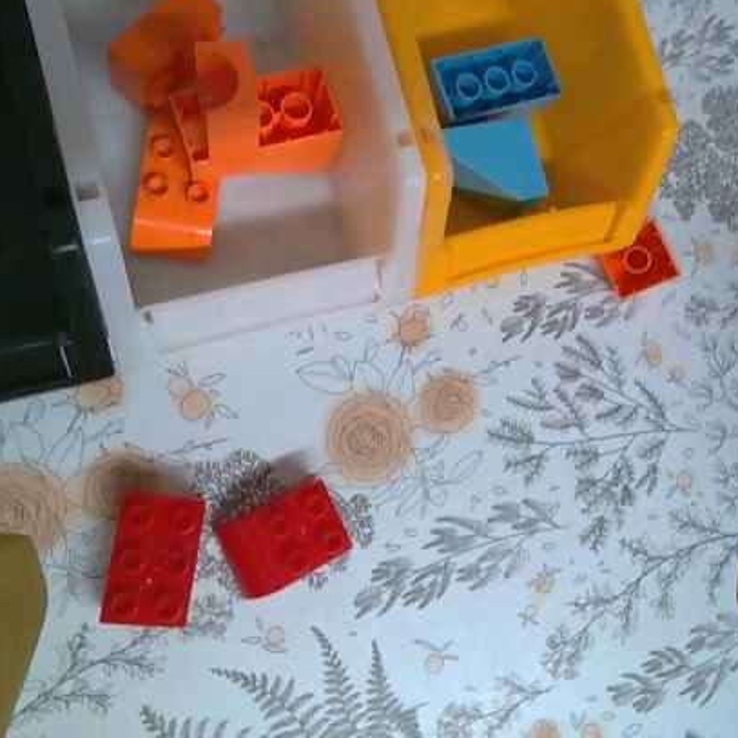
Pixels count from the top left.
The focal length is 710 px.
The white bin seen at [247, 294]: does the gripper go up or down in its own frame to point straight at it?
down

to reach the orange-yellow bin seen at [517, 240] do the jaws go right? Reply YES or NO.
YES.

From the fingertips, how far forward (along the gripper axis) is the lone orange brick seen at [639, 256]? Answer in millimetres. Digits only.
262

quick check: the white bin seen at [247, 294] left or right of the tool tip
left

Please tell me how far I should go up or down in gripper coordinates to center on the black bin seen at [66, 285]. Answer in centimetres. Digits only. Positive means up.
-2.2

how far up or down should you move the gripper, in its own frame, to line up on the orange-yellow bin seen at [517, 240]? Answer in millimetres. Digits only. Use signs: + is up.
-38

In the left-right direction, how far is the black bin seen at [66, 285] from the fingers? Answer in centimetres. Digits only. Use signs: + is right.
-10.3

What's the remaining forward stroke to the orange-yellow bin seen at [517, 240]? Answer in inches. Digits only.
8.7

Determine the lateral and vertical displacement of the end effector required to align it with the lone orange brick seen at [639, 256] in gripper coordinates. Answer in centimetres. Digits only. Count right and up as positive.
12.9, -6.2

